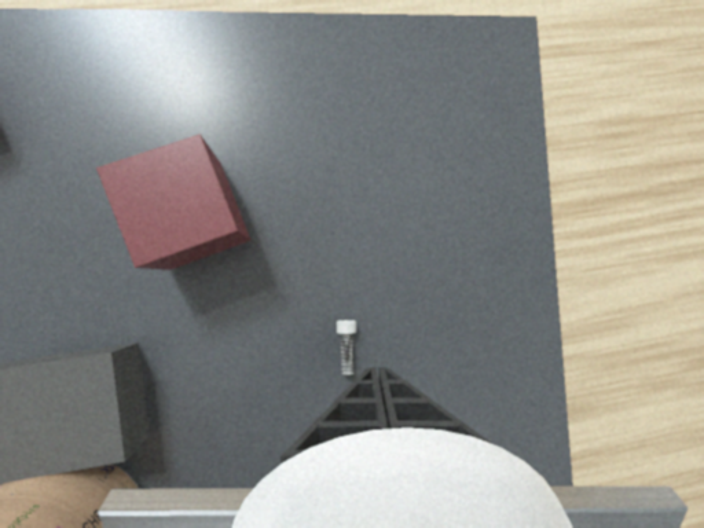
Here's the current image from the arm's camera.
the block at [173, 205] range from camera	154 mm.
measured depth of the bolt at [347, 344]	192 mm.
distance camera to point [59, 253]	186 mm.
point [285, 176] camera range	199 mm.
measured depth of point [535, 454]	208 mm.
